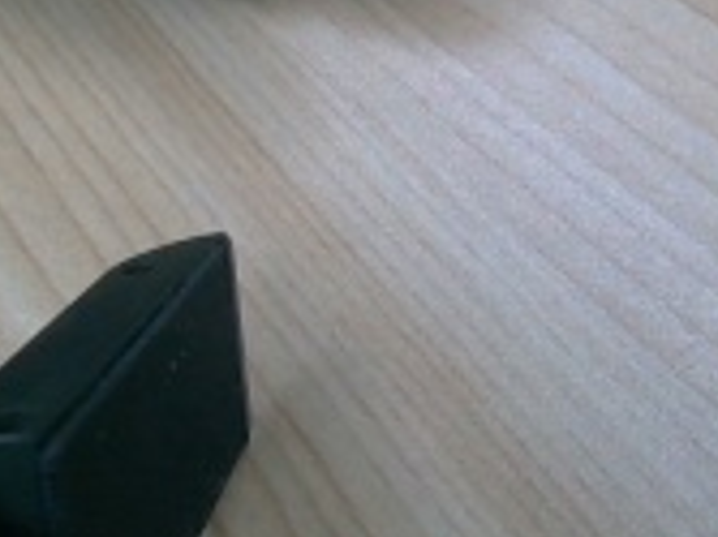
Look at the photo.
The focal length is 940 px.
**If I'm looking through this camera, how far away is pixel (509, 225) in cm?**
11.3 centimeters, roughly.

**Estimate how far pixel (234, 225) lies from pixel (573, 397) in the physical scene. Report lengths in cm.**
They're about 4.6 centimeters apart.

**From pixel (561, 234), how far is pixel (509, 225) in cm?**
Approximately 0.6 centimeters.

